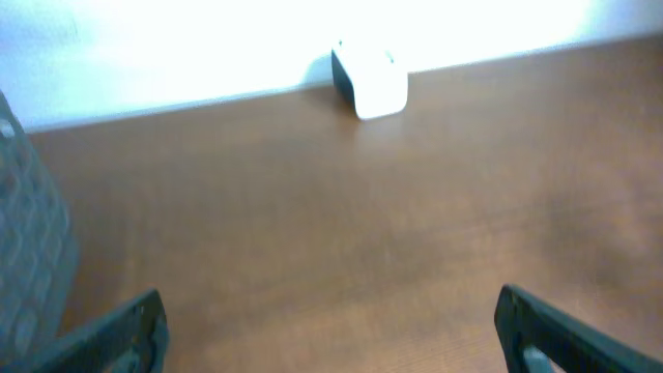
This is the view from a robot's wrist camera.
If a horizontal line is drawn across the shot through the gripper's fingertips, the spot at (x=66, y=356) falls below it.
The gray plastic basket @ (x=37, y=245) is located 11.3 inches from the end effector's fingertips.
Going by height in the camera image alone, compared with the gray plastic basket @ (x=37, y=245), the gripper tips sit lower.
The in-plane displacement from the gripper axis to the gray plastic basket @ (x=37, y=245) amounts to 9.2 inches left and 3.3 inches down.
